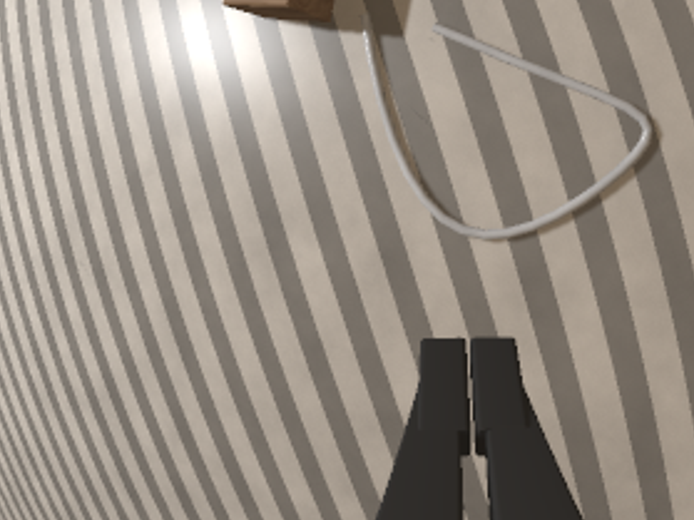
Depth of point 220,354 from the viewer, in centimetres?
around 44.2 cm

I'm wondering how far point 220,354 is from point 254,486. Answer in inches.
around 4.5 in

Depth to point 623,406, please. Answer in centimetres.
around 30.6 cm

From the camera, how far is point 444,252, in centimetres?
around 34.4 cm

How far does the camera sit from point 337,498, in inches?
around 16.4 in

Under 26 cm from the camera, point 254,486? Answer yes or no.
no

